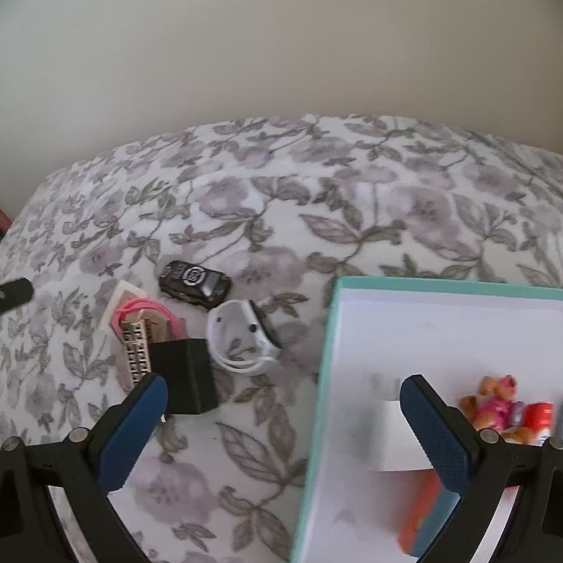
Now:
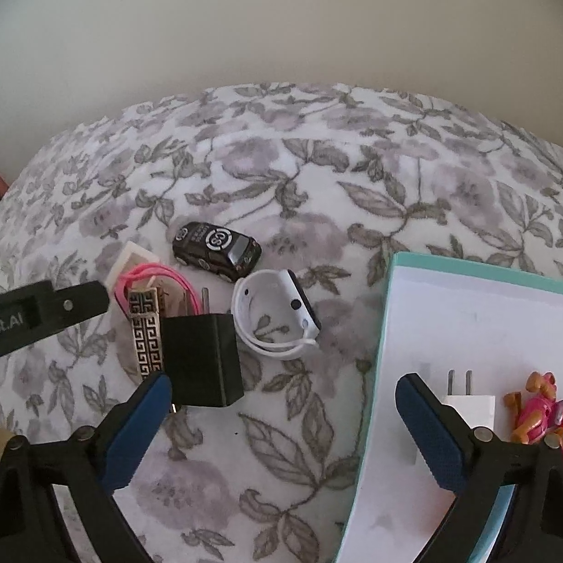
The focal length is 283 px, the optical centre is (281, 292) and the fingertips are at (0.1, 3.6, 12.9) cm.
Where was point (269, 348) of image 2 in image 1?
[237, 365]
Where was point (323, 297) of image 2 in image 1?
[285, 320]
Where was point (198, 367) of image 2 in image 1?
[178, 382]
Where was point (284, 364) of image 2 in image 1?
[252, 379]
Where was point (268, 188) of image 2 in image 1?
[239, 226]
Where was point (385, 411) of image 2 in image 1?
[340, 416]
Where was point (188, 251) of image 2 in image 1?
[170, 286]
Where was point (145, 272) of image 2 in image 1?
[136, 306]
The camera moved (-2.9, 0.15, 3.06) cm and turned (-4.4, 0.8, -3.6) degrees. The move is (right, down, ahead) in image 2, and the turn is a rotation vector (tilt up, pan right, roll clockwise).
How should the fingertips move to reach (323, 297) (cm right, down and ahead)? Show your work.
Same point in image 1: (285, 320)
Lens distortion: small
Corrected for the turn = (285, 320) rotated by (4.4, -0.8, 3.6) degrees = (280, 298)
Shift in x = 280 − 323 = -43 px
Pixels from centre = 280 − 281 = -1 px
Depth = (focal length × move right − pixels from centre × move ahead) ÷ shift = (283 × (-2.9) − (-1) × 3.06) ÷ (-43) = (-820.7 − (-3.06)) ÷ (-43) = -817.64 ÷ (-43) = 19.0 cm
Right of the camera = (x − centre x) × depth ÷ focal length = (323 − 281) × 19.0 ÷ 283 = 2.8 cm
Down from the camera = (y − centre y) × depth ÷ focal length = (297 − 292) × 19.0 ÷ 283 = 0.3 cm
Offset = (right, down, depth) − fingertips = (2.8, 0.3, 19.0) − (0.1, 3.6, 12.9) = (2.7, -3.3, 6.1) cm
Between the fingers? no
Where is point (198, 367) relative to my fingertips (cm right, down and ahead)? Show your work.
Same point in image 1: (178, 382)
Lens distortion: too large to triangulate
Estimated depth ≈ 14.2 cm
Right of the camera ≈ -4.4 cm
Down from the camera ≈ 4.0 cm
Offset = (right, down, depth) − fingertips = (-4.4, 4.0, 14.2) − (0.1, 3.6, 12.9) = (-4.5, 0.4, 1.3) cm
Between the fingers? maybe
